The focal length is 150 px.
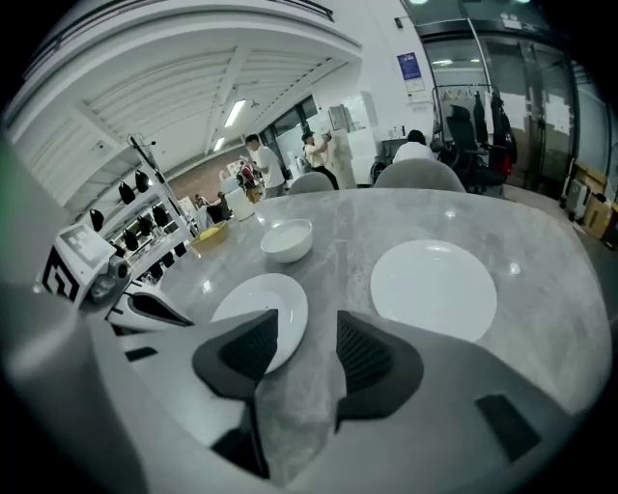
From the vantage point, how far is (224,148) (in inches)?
167.71

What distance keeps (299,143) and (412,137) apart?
11.000 feet

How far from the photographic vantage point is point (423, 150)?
1.28 meters

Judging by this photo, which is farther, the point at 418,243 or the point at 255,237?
the point at 255,237

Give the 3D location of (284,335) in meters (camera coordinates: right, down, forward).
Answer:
(-0.029, 0.111, 0.151)

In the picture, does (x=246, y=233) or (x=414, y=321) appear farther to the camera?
(x=246, y=233)

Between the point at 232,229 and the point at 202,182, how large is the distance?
5310mm

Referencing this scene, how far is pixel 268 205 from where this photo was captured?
0.65 meters

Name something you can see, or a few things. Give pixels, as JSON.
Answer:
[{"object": "coat rack", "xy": [477, 111]}]

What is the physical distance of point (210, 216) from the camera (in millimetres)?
1027

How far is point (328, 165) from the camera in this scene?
306.3 cm

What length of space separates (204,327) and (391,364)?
0.294 feet

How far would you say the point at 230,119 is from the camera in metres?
2.52

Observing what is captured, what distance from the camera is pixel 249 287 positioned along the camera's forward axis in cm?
23.3

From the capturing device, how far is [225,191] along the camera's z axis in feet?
1.74

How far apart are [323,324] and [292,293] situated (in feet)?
0.20

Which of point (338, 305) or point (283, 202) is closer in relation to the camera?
point (338, 305)

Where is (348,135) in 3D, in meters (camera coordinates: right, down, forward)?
(0.742, -1.994, 2.345)
